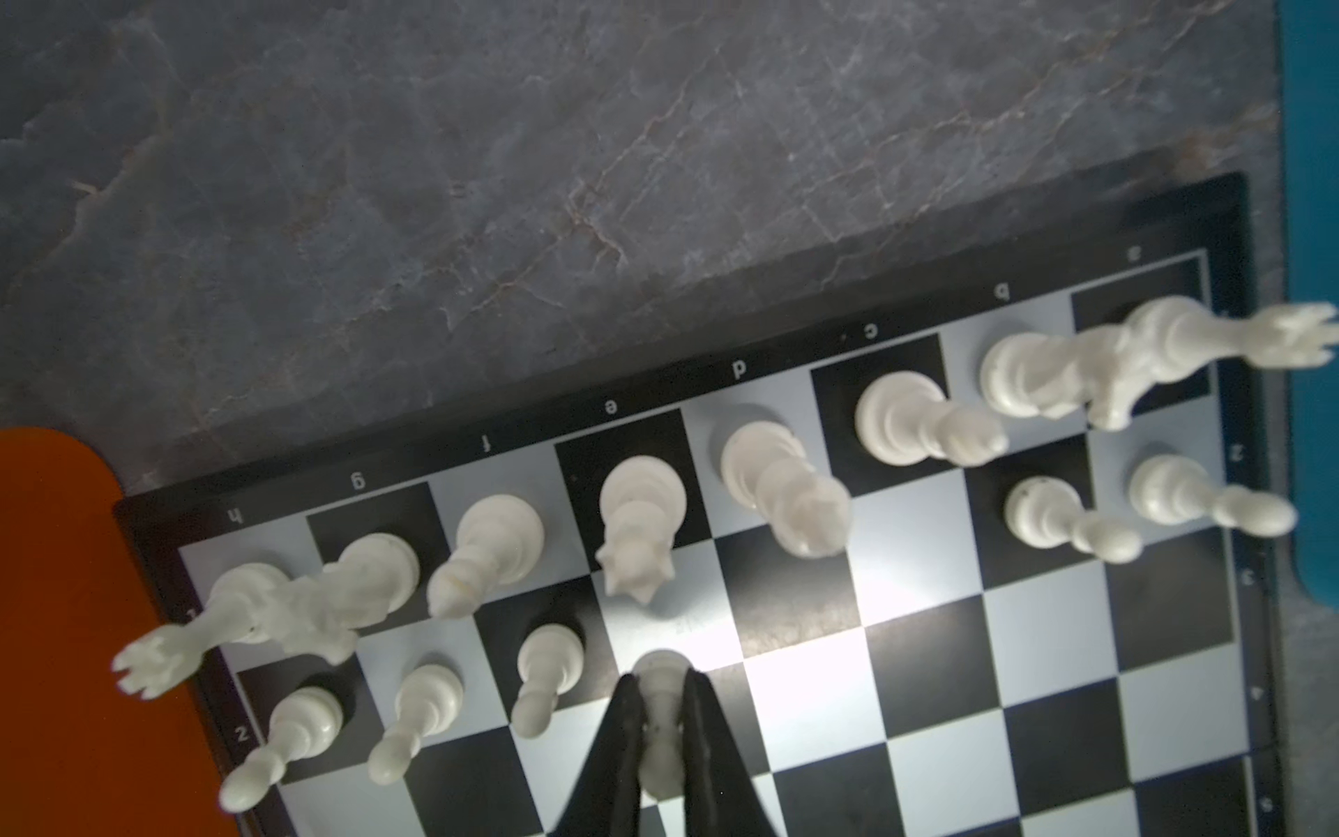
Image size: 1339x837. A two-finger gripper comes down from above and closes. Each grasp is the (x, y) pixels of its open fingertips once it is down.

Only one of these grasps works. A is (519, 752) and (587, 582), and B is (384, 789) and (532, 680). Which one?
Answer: A

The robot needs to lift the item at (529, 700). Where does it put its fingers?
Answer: [[484, 636], [617, 684]]

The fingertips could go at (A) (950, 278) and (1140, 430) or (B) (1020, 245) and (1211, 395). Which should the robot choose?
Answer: A

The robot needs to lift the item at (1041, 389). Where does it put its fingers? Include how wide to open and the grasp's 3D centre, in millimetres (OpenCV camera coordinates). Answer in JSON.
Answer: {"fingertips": [[976, 329], [1058, 446]], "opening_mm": 32, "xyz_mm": [78, -8, 104]}

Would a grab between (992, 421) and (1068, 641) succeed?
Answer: No

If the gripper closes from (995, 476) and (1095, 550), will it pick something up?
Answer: Yes

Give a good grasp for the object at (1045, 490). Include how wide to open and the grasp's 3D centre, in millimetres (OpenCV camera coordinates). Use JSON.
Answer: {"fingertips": [[1006, 562], [1096, 460]], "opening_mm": 30, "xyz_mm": [90, 19, 110]}

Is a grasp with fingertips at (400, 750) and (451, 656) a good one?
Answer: Yes

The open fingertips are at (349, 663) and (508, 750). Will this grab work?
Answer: Yes

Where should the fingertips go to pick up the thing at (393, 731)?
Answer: [[418, 760], [434, 649]]

